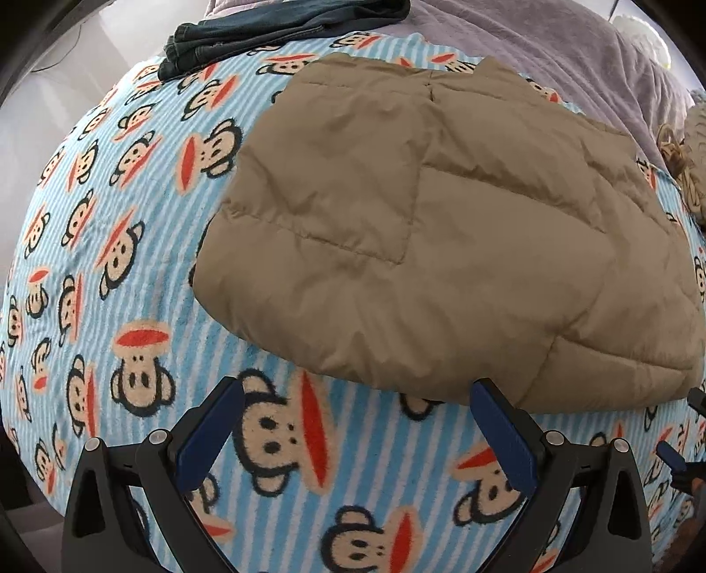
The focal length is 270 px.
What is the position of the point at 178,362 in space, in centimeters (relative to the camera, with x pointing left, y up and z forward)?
(12.4, -4.3, 16.0)

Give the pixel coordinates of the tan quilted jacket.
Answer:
[441,229]

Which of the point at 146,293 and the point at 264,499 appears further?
the point at 146,293

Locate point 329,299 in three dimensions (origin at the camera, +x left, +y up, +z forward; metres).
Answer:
(0.012, 0.001, 0.124)

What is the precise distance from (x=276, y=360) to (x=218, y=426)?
0.085m

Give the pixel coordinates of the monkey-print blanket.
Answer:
[110, 246]

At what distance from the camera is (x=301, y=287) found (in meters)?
0.125

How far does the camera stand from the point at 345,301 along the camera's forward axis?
0.403 feet

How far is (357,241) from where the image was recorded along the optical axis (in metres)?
0.126

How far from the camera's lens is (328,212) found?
0.130m

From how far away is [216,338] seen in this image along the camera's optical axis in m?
0.164

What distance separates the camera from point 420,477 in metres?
0.145

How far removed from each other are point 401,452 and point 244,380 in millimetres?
109

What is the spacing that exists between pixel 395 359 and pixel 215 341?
0.120 m

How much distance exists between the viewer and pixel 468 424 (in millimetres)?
154

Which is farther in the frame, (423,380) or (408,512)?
(408,512)

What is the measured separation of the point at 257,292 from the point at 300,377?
63 millimetres

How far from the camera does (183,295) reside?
17.0 cm
